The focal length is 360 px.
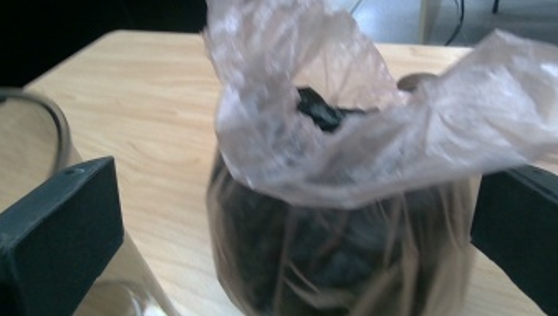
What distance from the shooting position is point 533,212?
0.236ft

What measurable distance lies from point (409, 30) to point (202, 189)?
1737 millimetres

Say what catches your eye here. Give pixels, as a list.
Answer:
- bag (346, 220)

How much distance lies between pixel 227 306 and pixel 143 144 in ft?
0.696

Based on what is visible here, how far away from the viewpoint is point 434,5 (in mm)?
1662

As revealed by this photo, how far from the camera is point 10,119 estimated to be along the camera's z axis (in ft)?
0.522

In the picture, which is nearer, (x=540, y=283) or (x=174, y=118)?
(x=540, y=283)

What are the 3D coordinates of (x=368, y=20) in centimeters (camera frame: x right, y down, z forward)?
(47.7, -73.7, 191.7)

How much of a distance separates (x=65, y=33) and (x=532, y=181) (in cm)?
137.9

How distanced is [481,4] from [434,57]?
1822 millimetres

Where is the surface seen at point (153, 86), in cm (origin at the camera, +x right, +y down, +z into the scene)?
(-16.7, -9.4, 46.6)

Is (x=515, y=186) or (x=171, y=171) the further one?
(x=171, y=171)

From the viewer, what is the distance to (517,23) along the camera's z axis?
1.670 meters

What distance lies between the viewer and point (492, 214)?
8.2 cm

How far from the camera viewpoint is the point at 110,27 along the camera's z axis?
4.226 feet

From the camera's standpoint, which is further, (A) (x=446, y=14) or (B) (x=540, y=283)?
(A) (x=446, y=14)

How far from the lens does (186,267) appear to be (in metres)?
0.259

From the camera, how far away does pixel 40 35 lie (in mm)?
1080
